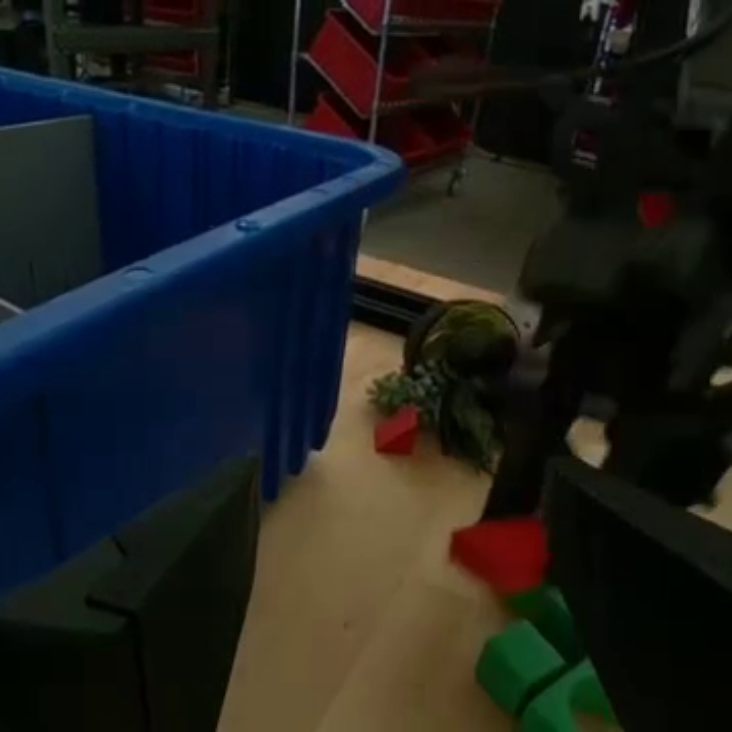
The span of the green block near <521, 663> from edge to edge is 4.0 cm.
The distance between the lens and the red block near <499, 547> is 28.6 cm.
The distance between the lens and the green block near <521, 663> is 33.0 cm.
